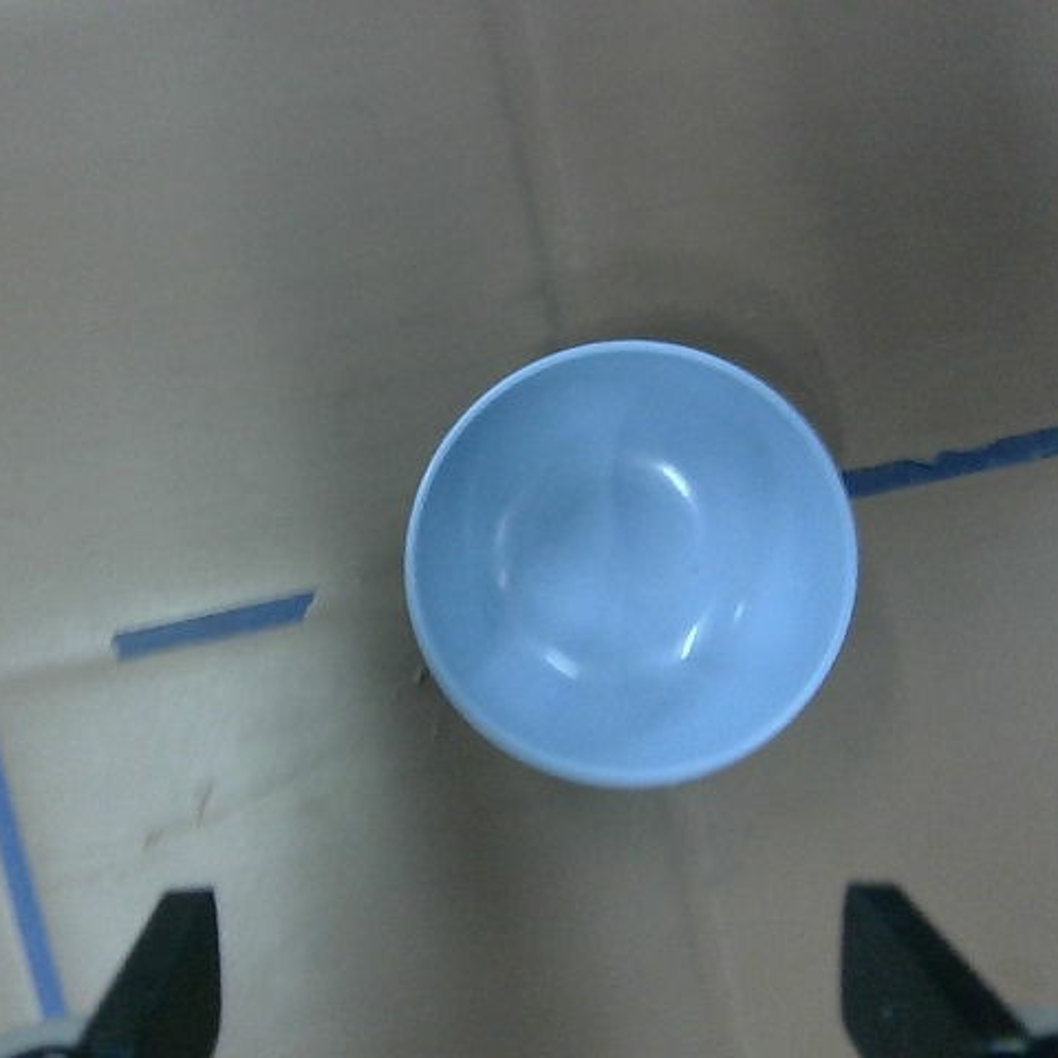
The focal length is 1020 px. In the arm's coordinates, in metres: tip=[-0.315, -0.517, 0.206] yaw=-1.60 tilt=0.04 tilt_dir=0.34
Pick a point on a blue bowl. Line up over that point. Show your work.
Blue bowl: at (631, 563)
Where the gripper would land: (504, 675)
Offset right in the image ~ 0.045 m
Offset up in the image ~ 0.033 m
Image right, in the arm's axes = (cos(yaw), sin(yaw)) = (cos(-1.60), sin(-1.60)) = (-0.029, -1.000)
Image up, in the arm's axes = (-sin(yaw), cos(yaw)) = (1.000, -0.029)
Move = offset right * image right + offset up * image up = 0.045 * (-0.029, -1.000) + 0.033 * (1.000, -0.029) = (0.032, -0.046) m
Target = tip + move = (-0.315, -0.517) + (0.032, -0.046) = (-0.283, -0.563) m
Length of the move = sqrt(0.032**2 + (-0.046)**2) = 0.056 m
Lined up already (within 0.02 m)? 0.056 >= 0.02, so no
